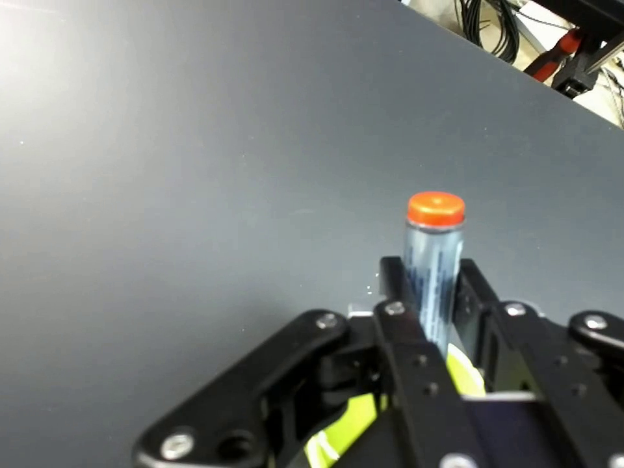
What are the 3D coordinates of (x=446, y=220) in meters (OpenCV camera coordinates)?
(0.042, -0.004, 0.147)

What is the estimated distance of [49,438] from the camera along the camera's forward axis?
0.906ft

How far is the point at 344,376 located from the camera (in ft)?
0.39

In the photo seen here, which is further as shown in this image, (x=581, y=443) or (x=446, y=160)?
(x=446, y=160)

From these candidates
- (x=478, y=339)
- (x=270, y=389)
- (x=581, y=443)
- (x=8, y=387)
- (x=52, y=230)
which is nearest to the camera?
(x=581, y=443)

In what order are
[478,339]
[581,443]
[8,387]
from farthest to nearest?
[8,387], [478,339], [581,443]

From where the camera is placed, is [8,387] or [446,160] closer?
[8,387]

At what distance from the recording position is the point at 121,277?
0.982 feet

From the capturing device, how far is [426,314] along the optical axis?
159 millimetres

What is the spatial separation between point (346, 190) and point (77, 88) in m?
0.19

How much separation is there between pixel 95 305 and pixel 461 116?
0.28 m

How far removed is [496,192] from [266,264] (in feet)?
0.57

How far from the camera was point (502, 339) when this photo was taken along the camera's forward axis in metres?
0.12

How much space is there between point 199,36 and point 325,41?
0.291ft

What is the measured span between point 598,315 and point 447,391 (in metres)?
0.06

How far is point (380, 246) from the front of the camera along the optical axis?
32.2 cm

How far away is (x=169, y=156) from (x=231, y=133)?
0.04 metres

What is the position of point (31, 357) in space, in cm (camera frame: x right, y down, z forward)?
(-16.0, 7.1, 28.4)

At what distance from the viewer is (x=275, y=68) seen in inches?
13.47

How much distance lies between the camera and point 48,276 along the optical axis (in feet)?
0.97

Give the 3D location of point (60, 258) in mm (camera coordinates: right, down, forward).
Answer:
(-150, 15, 298)

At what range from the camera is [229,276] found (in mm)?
307

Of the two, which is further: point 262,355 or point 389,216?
point 389,216
